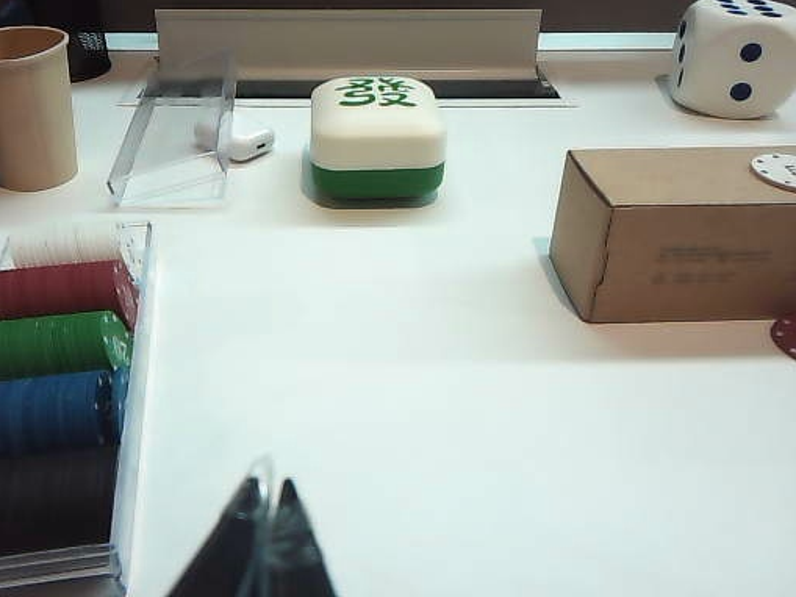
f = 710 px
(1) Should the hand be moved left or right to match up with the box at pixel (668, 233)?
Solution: right
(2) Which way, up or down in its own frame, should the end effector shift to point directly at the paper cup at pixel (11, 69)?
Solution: down
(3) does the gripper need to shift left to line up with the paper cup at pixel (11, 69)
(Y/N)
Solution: Y
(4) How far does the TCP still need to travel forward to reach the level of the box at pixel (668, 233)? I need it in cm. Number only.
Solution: 22.7
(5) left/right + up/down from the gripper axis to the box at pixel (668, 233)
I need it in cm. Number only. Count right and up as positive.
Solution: [16.3, -8.6]
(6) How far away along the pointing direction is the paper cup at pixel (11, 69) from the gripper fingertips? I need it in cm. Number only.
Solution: 35.5
